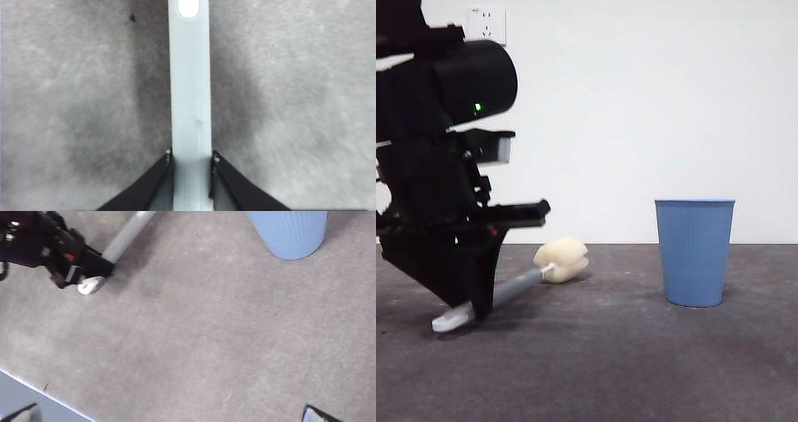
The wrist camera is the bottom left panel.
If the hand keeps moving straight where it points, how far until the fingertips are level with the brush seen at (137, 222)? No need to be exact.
Approx. 15 inches.
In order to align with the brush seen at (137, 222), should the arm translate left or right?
Left.
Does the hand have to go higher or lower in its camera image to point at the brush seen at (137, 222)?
Up.
